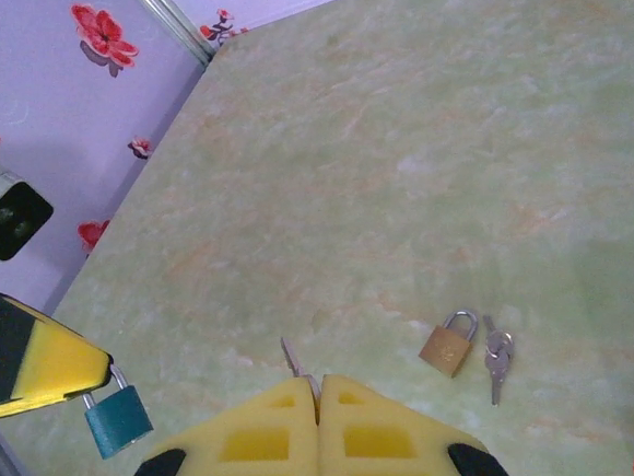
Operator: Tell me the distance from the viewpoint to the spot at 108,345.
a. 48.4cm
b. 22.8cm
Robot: a.
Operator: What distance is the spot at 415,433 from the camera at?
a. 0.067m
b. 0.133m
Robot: a.
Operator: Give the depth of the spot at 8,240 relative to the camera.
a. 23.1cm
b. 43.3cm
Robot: a.
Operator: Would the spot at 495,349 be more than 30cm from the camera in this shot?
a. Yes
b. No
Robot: b.
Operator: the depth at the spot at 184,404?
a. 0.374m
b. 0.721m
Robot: a.
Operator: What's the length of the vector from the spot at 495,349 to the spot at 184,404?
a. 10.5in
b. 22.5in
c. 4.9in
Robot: a.
